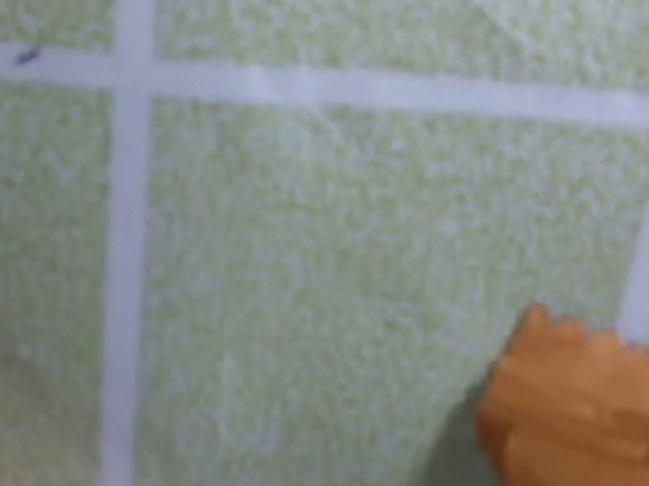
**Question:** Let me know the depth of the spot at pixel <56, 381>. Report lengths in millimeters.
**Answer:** 121 mm.

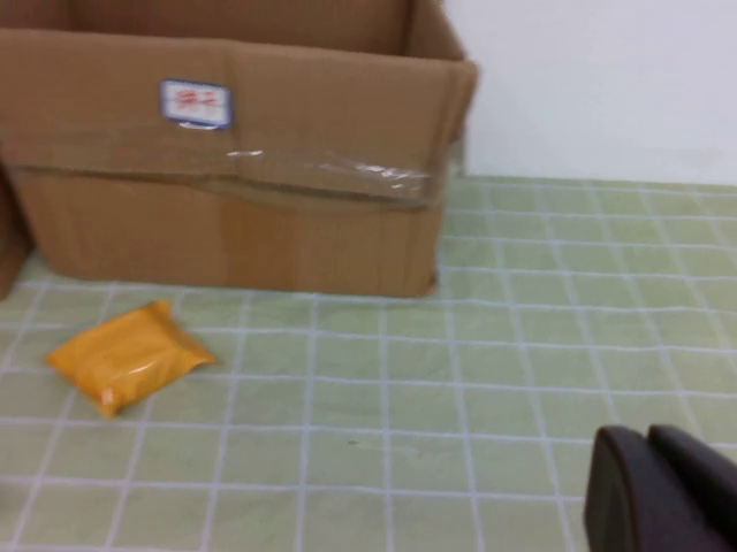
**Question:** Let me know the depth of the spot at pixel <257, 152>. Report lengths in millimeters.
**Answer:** 427 mm.

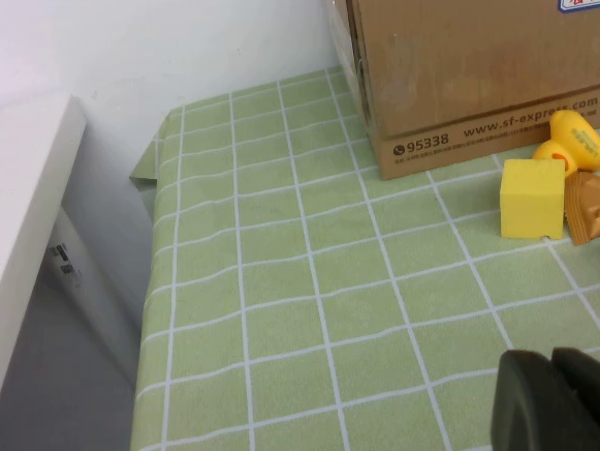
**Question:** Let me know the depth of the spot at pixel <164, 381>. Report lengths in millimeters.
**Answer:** 376 mm.

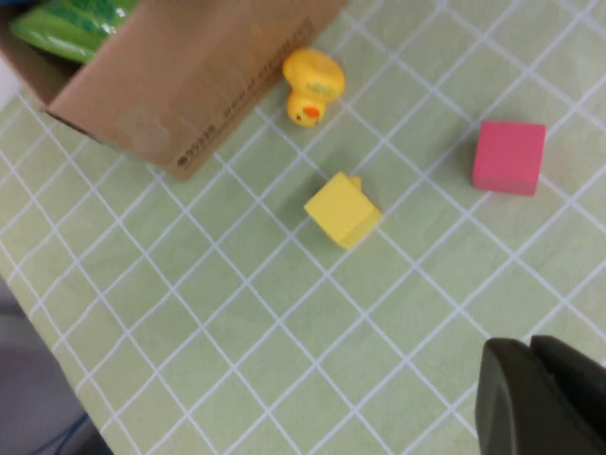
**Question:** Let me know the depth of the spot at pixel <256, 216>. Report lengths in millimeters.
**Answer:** 449 mm.

